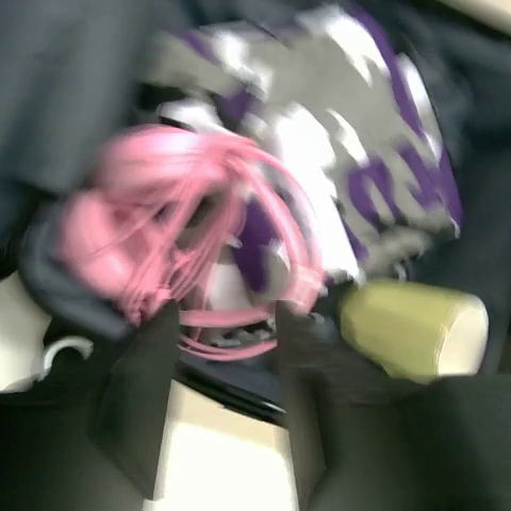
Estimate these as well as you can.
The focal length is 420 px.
Seen from the wrist camera, the green cup @ [424, 332] is offset from the fingertips by 151mm to the right.
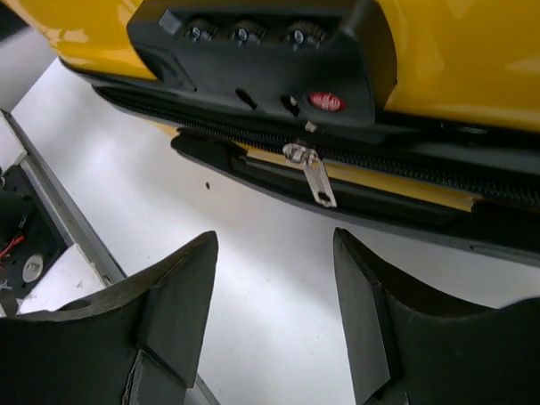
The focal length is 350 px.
Seen from the wrist camera, the red badge @ [325, 101] is offset from the fingertips by 15mm to the right.
